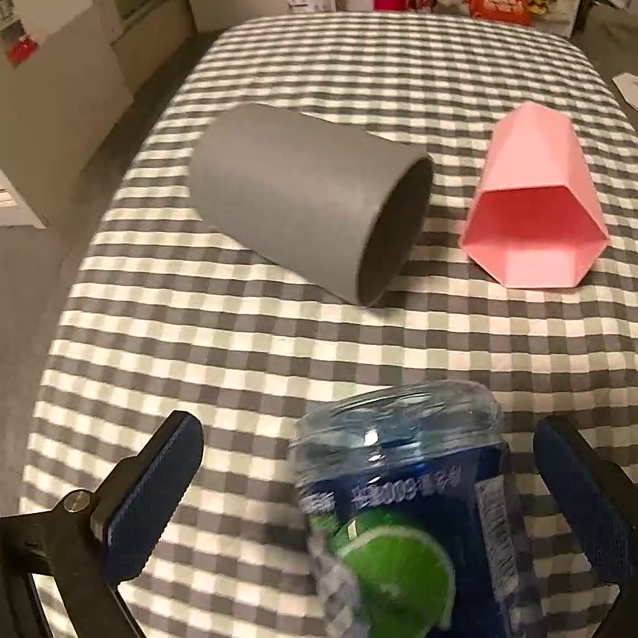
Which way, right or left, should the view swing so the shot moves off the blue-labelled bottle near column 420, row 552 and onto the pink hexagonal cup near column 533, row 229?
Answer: right
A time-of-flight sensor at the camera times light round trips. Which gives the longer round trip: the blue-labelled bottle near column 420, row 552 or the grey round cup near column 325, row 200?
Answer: the grey round cup
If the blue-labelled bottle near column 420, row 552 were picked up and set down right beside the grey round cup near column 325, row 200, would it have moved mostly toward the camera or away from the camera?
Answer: away from the camera
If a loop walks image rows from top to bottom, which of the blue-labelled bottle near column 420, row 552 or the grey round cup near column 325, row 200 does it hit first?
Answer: the grey round cup
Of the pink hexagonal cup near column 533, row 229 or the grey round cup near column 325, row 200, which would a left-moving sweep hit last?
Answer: the grey round cup
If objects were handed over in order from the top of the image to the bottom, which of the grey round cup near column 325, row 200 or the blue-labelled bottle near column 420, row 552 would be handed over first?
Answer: the grey round cup
